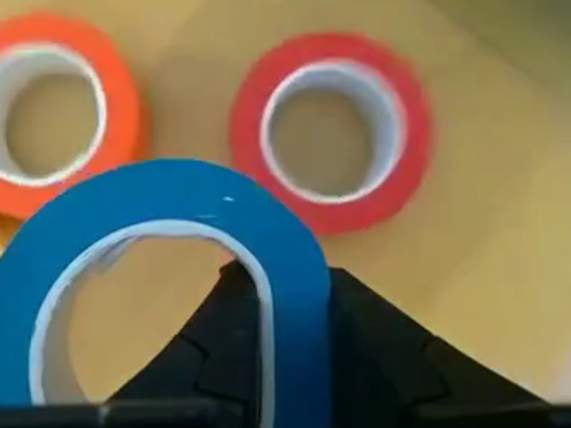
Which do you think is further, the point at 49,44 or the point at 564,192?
the point at 564,192

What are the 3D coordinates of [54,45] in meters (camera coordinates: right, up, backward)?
(-0.071, 0.051, -0.162)

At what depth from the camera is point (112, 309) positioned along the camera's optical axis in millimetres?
186

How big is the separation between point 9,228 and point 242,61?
95 mm

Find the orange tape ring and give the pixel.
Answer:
(37, 113)

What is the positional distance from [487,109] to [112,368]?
0.156 metres

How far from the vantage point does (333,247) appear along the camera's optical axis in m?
0.193

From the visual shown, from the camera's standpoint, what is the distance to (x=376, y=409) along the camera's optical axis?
0.234 feet

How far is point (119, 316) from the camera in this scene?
0.187m

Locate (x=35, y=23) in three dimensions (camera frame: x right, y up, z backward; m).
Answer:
(-0.077, 0.059, -0.162)

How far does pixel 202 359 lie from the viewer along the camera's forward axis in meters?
0.068

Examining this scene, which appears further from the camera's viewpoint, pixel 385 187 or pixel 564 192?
pixel 564 192

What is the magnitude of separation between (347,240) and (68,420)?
0.534 feet

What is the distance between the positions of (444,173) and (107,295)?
12.2 centimetres

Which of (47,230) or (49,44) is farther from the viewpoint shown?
(49,44)

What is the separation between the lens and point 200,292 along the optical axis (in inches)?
7.46

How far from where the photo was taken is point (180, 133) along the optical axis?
19.0 cm

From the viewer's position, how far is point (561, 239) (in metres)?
0.200
